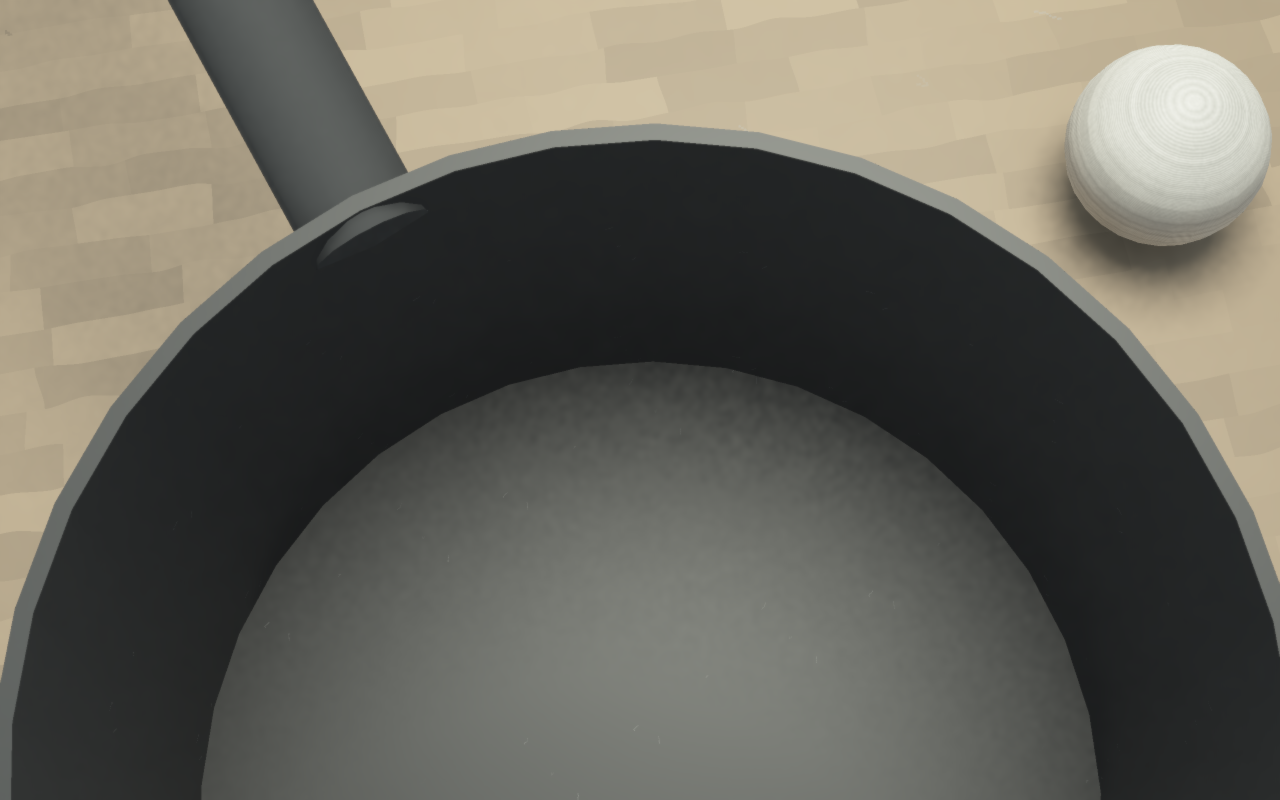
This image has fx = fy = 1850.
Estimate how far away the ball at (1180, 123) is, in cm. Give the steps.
Actual span ≈ 4.3 cm
Opposite edges: (1114, 231), (1222, 57)
Apparent span = √((1222 - 1114)² + (231 - 57)²) = 205 px
Depth = focal length · actual span / apparent span = 1850 · 4.3 / 205 = 38.8 cm
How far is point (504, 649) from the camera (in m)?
0.39
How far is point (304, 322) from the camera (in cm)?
32.7
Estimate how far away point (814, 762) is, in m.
0.39
